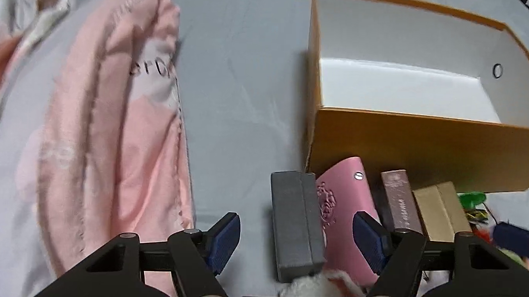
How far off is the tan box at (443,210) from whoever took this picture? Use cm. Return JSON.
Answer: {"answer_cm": 22.2}
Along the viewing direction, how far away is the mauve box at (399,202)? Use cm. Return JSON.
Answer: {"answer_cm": 22.8}
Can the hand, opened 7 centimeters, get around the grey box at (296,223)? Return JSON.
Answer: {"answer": true}
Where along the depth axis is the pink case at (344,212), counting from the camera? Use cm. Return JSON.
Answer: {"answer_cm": 21.5}
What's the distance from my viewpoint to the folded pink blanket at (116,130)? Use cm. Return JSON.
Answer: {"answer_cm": 22.3}
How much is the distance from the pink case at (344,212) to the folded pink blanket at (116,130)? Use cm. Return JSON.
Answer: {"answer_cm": 20.6}
